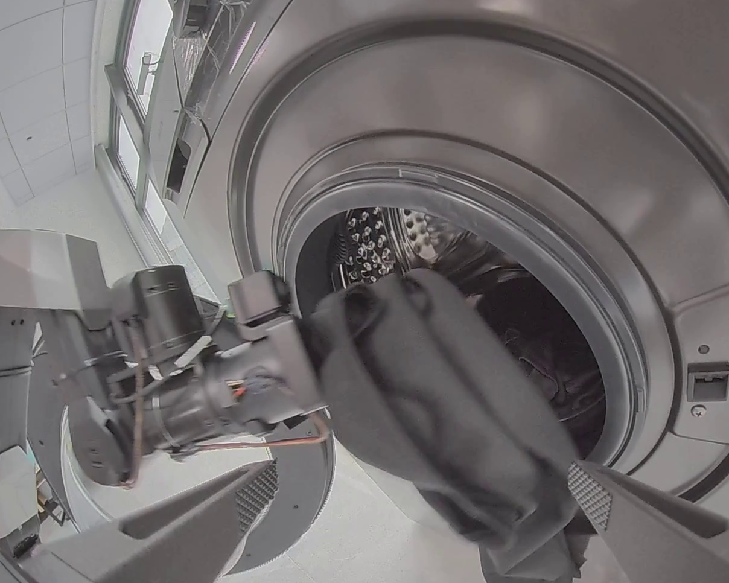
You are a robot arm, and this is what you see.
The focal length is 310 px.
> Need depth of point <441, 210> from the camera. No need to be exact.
around 6 inches
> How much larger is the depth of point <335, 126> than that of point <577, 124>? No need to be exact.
around 3 inches
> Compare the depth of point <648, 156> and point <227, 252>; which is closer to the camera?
point <648, 156>
